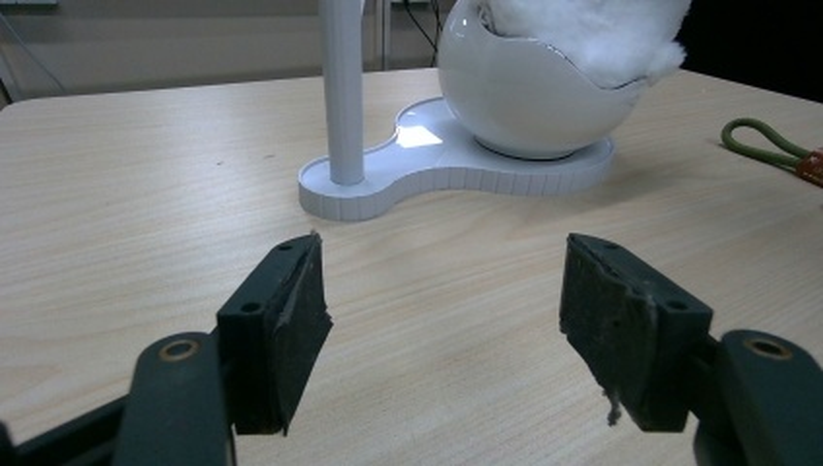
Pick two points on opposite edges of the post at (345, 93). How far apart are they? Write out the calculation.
True size ≈ 1.9 cm
Opposite edges: (325, 93), (362, 93)
Apparent size = 362 - 325 = 37 px
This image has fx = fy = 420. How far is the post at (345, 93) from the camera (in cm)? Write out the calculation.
Distance = focal length * true size / apparent size = 420 * 1.9 / 37 = 21.6 cm
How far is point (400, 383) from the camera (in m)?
0.145
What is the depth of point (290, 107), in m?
0.388
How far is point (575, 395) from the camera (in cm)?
14.6
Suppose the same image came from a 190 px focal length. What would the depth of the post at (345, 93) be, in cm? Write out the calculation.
Distance = focal length * true size / apparent size = 190 * 1.9 / 37 = 9.8 cm
